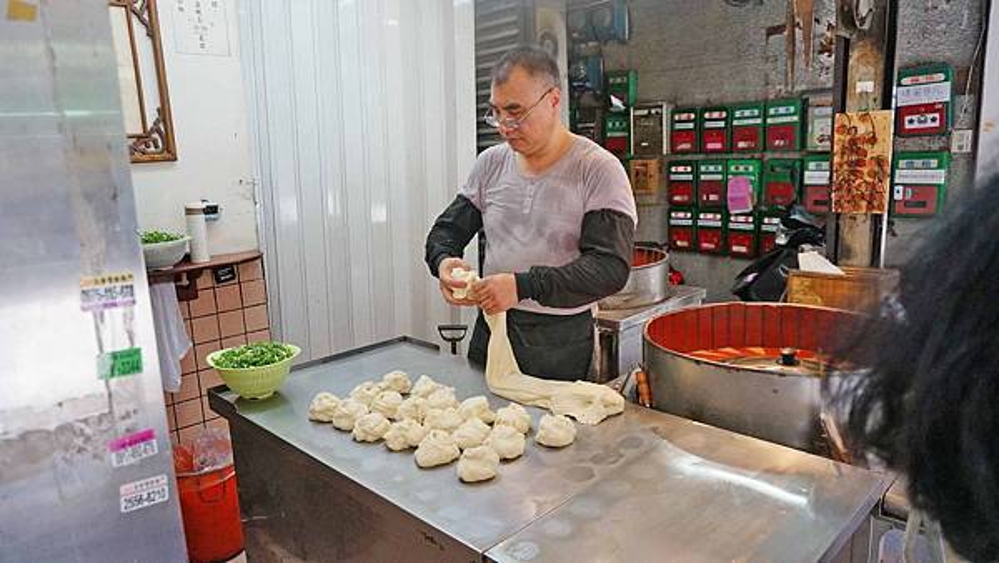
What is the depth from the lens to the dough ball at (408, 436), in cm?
135.3
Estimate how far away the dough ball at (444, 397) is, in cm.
153.6
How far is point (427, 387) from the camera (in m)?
1.630
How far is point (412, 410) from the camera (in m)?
1.493
